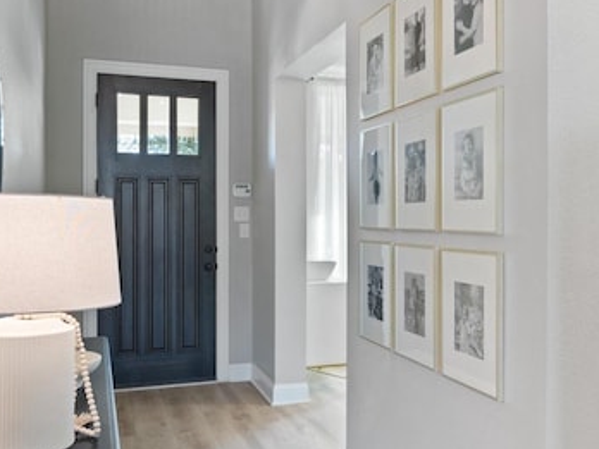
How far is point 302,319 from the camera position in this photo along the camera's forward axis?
178 inches

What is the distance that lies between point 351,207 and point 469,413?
1.26m

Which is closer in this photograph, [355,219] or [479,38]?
[479,38]

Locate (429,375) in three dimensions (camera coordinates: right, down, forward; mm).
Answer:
(465, 538, 2357)

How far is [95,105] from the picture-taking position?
4782 millimetres

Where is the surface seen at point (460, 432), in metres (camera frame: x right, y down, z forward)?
(0.52, 0.67, 2.13)

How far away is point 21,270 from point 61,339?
19 cm

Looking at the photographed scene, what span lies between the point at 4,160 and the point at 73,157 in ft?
7.38

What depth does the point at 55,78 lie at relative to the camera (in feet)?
15.5

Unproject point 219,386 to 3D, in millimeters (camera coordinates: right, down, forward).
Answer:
(-570, 1173, 4941)

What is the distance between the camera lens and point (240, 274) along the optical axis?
16.6 ft

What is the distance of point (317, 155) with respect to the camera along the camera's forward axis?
5818 mm

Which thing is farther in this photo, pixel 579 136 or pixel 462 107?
pixel 462 107

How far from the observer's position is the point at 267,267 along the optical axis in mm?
4650

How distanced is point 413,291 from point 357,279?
0.59 metres

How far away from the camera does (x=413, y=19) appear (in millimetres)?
2401

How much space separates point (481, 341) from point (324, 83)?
4.11m

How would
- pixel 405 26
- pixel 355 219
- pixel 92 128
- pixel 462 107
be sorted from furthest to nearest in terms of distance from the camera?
1. pixel 92 128
2. pixel 355 219
3. pixel 405 26
4. pixel 462 107

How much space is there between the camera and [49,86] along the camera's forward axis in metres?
4.70

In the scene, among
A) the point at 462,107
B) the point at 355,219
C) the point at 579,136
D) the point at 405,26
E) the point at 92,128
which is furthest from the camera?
the point at 92,128

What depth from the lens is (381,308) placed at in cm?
273

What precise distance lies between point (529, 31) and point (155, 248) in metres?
3.58

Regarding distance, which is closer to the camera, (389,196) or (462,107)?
(462,107)
